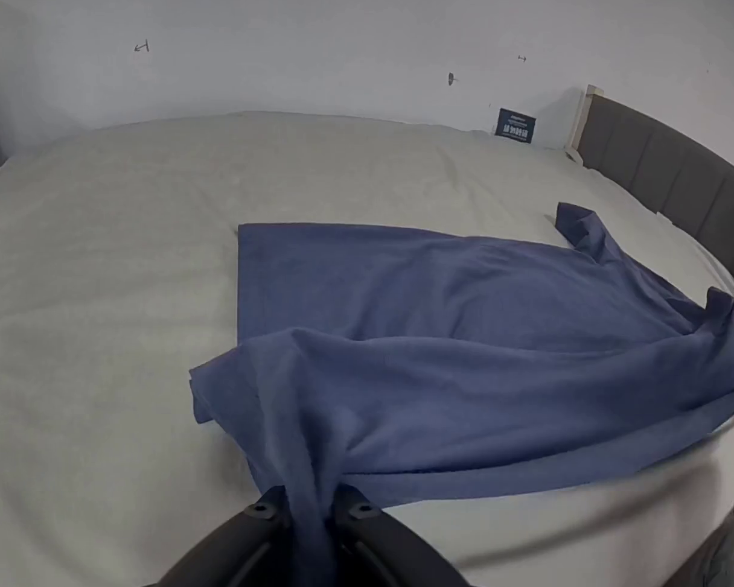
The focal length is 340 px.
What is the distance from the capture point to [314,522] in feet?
0.266

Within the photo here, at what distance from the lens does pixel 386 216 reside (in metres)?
0.409

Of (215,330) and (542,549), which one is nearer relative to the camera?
(542,549)

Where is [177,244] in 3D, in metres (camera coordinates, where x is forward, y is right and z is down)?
(0.304, -0.184, -0.054)

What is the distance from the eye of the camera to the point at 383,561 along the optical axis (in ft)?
0.194

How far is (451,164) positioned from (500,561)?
2.168 feet

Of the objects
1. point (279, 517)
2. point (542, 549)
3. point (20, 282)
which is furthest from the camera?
point (20, 282)

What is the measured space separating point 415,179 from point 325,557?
537 mm

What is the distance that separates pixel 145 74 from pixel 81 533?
117.4cm

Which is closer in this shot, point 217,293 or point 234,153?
point 217,293

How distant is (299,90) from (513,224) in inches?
32.17

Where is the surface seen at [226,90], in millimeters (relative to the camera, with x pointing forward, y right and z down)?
(887, -398, -642)

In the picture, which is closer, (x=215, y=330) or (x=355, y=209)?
(x=215, y=330)

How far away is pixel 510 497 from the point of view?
0.176 metres

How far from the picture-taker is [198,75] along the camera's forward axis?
83.5 centimetres

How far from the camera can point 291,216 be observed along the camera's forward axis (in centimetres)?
37.3

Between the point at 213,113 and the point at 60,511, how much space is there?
1.111m

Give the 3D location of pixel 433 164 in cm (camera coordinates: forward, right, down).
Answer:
(63.3, 13.1, -24.7)

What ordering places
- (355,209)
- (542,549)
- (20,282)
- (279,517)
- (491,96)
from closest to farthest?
(279,517) < (542,549) < (20,282) < (355,209) < (491,96)

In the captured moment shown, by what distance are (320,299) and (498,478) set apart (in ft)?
0.591

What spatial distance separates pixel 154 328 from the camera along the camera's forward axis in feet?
0.723

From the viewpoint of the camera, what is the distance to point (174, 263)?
28.2 cm

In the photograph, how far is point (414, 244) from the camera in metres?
0.351
